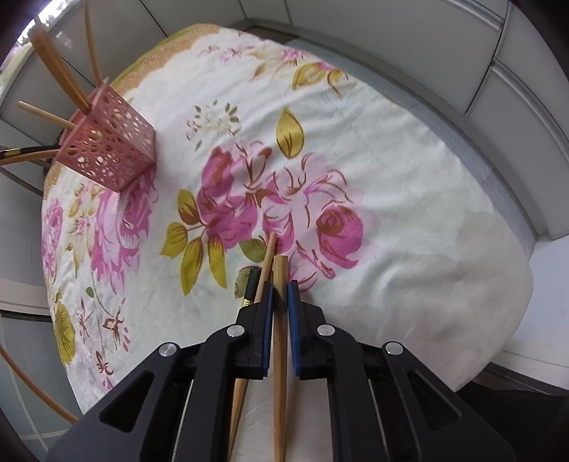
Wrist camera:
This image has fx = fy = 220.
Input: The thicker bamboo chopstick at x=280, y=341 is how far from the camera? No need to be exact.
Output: 12 cm
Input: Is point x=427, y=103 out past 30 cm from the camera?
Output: yes
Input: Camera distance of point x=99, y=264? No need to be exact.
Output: 19 cm
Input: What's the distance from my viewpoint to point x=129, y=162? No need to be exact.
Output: 18 cm
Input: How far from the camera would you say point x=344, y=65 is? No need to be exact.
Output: 57 cm
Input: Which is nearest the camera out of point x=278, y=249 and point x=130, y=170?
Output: point x=278, y=249
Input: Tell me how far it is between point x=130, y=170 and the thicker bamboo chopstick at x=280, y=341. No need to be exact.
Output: 22 cm
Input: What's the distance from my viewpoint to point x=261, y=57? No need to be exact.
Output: 21 cm
